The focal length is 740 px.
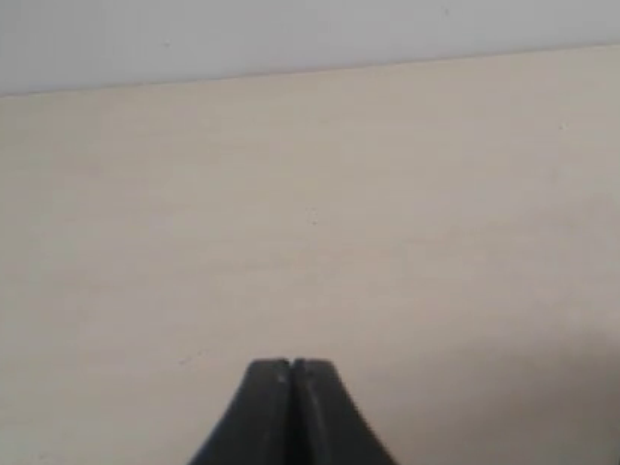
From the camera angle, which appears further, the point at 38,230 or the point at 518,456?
the point at 38,230

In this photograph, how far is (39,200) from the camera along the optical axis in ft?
1.666

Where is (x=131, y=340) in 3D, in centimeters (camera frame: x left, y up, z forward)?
(9.5, -5.8, 39.4)

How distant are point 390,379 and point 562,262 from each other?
139 mm

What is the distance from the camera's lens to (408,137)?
0.567m

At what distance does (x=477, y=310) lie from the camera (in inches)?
15.92

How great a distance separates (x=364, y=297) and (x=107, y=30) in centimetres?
36.3

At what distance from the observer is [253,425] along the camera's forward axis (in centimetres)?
9.2

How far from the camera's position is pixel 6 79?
0.644 metres

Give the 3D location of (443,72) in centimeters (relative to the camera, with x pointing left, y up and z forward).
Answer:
(-11.8, 14.2, 66.0)

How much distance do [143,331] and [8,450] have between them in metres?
0.090

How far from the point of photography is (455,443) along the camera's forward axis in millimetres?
334

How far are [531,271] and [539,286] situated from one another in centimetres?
1.4

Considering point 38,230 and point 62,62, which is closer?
point 38,230

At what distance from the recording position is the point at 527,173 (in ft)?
1.696

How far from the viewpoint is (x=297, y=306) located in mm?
412

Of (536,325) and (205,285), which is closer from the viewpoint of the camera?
(536,325)

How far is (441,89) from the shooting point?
634 millimetres

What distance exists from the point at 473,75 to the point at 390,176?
0.185m

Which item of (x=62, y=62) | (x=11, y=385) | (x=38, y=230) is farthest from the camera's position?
(x=62, y=62)

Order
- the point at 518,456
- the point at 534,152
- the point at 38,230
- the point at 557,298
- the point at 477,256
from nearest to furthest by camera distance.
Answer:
1. the point at 518,456
2. the point at 557,298
3. the point at 477,256
4. the point at 38,230
5. the point at 534,152

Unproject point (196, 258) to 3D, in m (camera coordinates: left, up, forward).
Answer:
(0.069, -0.016, 0.451)

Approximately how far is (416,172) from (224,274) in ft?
0.547
